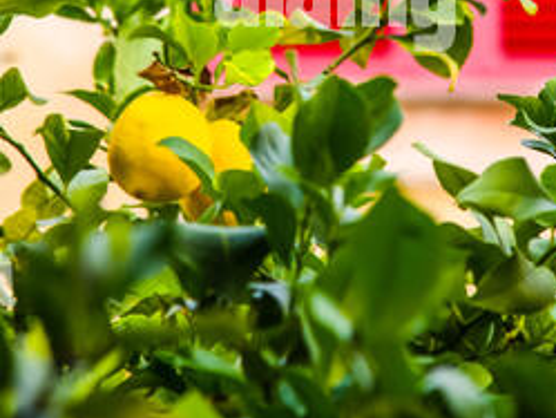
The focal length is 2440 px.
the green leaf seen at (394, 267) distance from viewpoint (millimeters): 1191
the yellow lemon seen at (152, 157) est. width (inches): 2.7
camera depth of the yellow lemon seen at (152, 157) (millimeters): 1654
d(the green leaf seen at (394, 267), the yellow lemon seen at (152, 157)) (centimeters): 48.8
